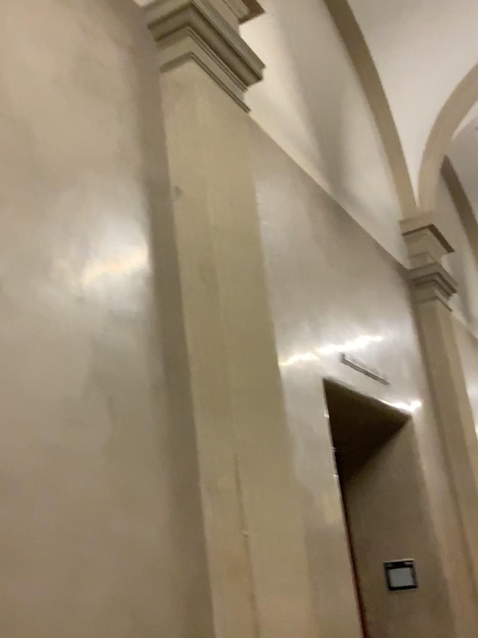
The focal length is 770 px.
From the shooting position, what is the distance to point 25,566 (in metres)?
2.12

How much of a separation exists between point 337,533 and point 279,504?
1.08 meters

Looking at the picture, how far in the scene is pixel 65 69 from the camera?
2.94m

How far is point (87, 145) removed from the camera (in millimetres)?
2950

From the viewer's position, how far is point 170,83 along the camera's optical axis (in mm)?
3643

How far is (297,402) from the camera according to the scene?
4.29 metres

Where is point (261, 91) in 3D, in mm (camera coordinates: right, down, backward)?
(138, -1406, -4778)

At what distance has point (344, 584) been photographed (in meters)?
3.84

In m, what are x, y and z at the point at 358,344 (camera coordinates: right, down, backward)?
(0.74, 0.16, -4.75)

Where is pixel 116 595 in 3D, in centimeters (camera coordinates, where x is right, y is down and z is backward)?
(-39, 88, -244)

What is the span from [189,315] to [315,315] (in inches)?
70.7

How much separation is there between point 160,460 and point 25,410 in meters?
0.74

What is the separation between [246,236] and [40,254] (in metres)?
1.25

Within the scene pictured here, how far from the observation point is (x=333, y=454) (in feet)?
14.5

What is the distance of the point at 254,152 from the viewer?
15.0 ft

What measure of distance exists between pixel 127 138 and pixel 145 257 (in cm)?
53

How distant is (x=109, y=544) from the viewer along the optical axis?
2.48 m

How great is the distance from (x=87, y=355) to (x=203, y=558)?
911mm
